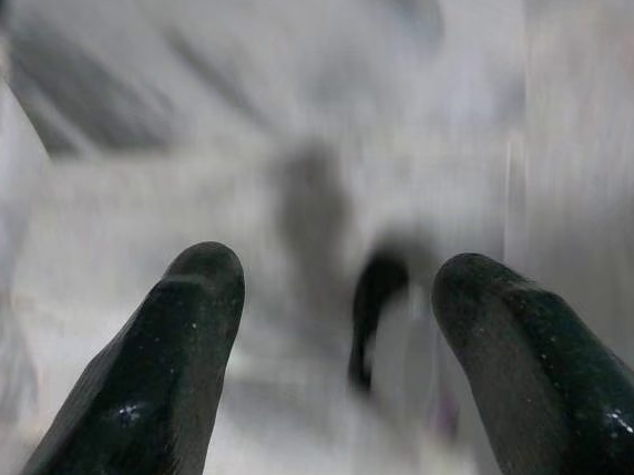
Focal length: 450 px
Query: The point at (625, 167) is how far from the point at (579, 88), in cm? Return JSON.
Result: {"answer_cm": 12.9}
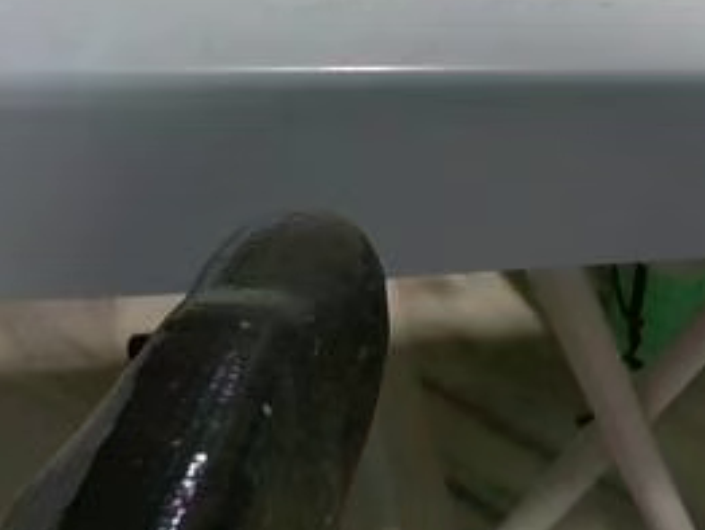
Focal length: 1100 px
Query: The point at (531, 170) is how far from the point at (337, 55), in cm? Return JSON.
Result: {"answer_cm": 3.7}
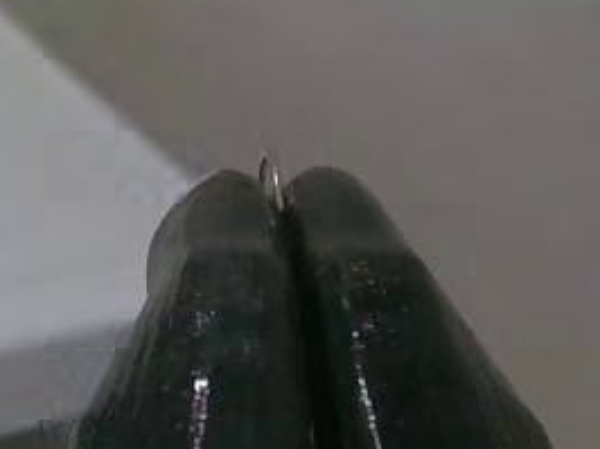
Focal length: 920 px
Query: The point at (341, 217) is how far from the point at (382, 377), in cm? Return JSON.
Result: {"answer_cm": 2.1}
